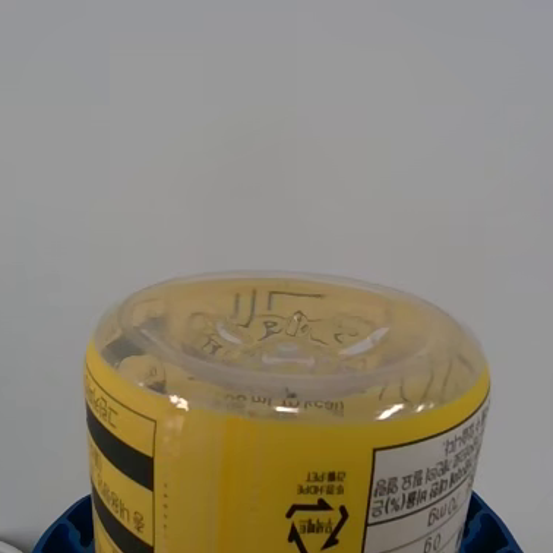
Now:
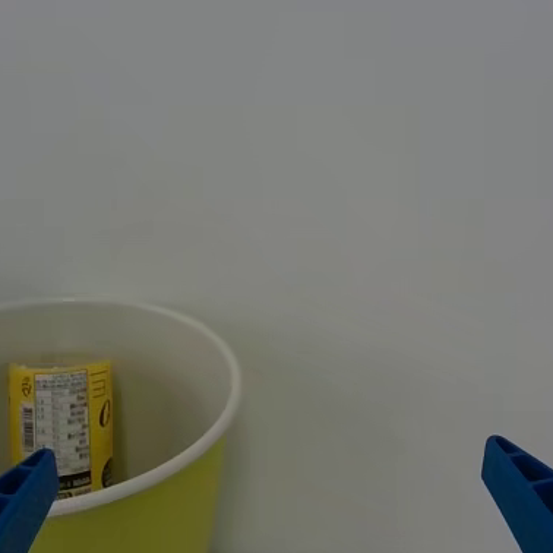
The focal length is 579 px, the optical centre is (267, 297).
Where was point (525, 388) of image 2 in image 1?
out of view
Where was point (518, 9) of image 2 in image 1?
out of view
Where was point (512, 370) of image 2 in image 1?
out of view
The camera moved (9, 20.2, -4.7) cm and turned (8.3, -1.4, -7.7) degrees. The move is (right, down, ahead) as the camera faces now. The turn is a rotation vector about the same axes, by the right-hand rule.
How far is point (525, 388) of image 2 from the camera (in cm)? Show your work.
In image 1: out of view, so can't triangulate
Estimated depth ≈ 41.6 cm
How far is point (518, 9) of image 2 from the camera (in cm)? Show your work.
In image 1: out of view, so can't triangulate
Estimated depth ≈ 32.1 cm
